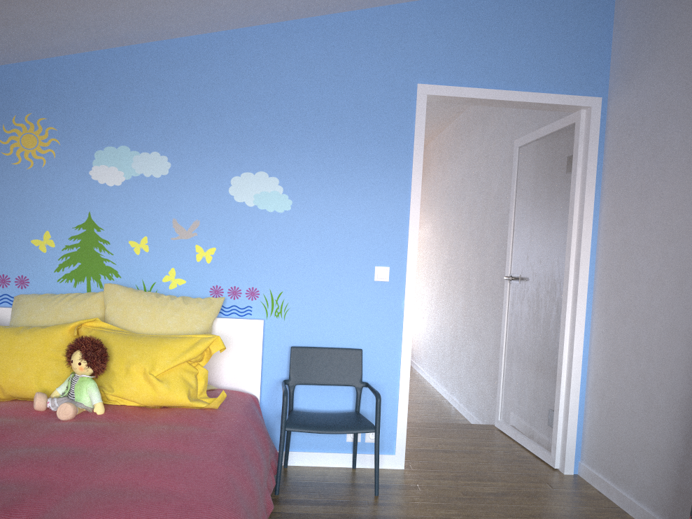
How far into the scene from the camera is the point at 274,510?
274 centimetres

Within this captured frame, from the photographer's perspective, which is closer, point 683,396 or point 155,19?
point 683,396

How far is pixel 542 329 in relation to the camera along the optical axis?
3852 millimetres

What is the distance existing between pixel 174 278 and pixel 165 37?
4.13ft

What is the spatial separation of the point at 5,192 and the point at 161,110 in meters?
0.92

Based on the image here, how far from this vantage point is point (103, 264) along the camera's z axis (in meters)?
3.31

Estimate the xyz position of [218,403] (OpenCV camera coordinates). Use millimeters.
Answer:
(-564, 640, 2709)

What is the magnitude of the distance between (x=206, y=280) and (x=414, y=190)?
123 centimetres

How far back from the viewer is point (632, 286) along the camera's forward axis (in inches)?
121

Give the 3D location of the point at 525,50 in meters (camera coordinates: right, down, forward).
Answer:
(0.98, -1.15, 3.47)

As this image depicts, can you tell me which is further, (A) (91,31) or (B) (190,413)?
(A) (91,31)

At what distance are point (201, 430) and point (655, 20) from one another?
9.31ft

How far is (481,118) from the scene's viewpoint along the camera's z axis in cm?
607

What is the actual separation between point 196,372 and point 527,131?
3217 mm

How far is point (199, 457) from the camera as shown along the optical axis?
208cm

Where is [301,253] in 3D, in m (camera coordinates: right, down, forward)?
(-0.24, -0.03, 3.39)

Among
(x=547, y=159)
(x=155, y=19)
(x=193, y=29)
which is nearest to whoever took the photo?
(x=155, y=19)

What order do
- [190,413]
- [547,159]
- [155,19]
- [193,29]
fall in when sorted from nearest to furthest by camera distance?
[190,413], [155,19], [193,29], [547,159]

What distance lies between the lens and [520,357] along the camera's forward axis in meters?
4.13

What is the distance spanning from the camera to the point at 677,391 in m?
2.65

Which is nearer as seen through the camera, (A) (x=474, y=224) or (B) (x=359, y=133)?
(B) (x=359, y=133)

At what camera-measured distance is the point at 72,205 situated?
3.30 m

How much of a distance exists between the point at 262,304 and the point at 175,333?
55cm
